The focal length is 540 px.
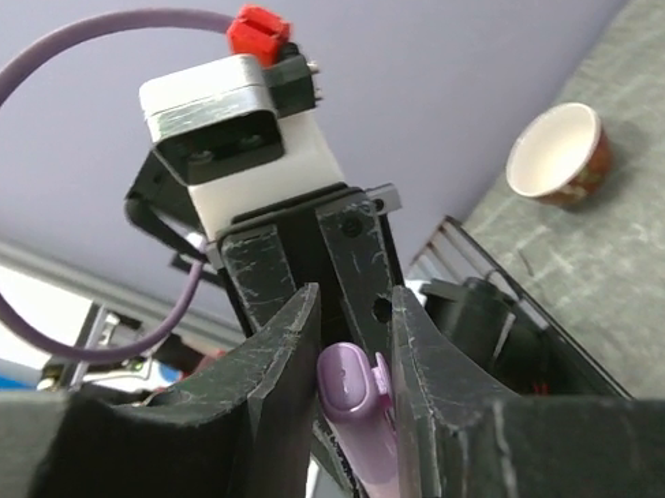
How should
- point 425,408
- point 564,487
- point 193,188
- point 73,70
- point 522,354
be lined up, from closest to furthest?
1. point 564,487
2. point 425,408
3. point 193,188
4. point 522,354
5. point 73,70

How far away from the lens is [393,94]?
0.68 m

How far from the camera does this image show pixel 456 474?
0.05 m

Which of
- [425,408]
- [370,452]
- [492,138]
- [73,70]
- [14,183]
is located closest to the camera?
[425,408]

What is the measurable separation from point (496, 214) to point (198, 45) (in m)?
0.42

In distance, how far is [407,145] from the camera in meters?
0.72

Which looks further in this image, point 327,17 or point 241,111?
point 327,17

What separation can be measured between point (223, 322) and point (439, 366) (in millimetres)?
719

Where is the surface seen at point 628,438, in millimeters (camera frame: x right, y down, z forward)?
(18, 12, 32)

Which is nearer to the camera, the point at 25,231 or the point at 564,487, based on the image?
the point at 564,487

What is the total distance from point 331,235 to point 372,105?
0.52 m

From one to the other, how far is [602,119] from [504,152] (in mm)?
162

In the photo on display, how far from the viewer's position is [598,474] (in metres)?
0.03

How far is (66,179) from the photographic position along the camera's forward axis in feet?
2.16

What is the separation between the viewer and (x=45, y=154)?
25.26 inches

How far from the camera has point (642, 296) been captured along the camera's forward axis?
0.47 metres

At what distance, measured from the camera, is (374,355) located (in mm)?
194

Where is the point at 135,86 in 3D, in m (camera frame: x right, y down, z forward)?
(-0.225, -0.186, 0.627)

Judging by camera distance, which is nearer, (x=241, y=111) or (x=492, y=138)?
(x=241, y=111)

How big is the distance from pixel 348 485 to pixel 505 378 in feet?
1.10

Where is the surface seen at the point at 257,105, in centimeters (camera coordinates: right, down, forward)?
(-2.4, -4.6, 17.3)

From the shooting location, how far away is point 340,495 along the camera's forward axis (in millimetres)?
700

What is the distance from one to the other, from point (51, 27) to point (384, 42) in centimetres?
37.1
